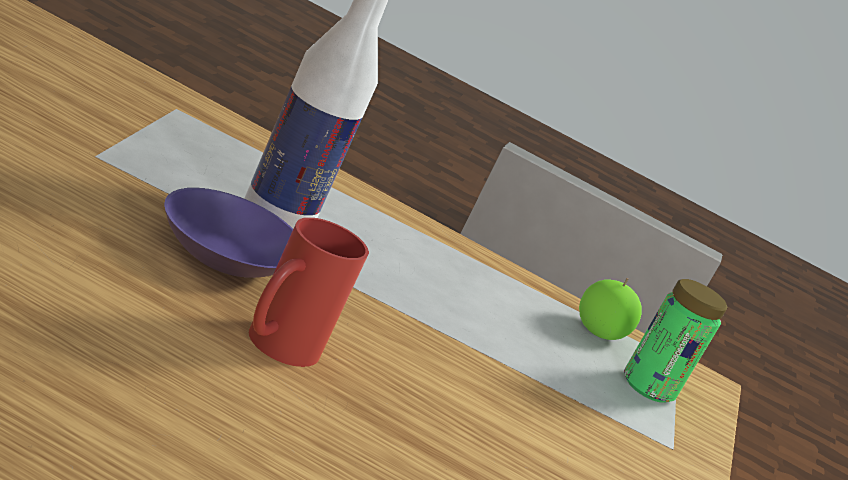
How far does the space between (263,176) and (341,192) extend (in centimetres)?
22.6

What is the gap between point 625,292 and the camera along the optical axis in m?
1.45

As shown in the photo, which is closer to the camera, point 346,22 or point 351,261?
point 351,261

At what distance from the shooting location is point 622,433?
4.235ft

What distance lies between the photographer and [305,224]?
3.730 feet

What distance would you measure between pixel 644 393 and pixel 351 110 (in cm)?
42.5

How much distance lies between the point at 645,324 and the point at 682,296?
2.75 metres

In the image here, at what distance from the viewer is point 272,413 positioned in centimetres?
105.6

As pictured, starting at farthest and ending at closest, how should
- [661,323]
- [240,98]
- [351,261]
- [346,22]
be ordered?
1. [240,98]
2. [661,323]
3. [346,22]
4. [351,261]

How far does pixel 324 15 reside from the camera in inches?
234.00

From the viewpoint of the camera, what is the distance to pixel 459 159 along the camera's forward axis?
16.290 feet

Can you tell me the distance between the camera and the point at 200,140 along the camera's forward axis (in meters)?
1.48

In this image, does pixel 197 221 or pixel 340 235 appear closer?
pixel 340 235

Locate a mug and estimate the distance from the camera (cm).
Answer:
(307,292), 110.6 cm

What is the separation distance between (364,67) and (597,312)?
1.275ft

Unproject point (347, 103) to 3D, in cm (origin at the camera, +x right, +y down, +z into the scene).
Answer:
(-7.3, -13.1, 127.1)

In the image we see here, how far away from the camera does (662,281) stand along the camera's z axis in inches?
158.02

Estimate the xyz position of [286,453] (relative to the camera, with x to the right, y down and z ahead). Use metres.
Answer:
(-0.105, 0.163, 1.015)
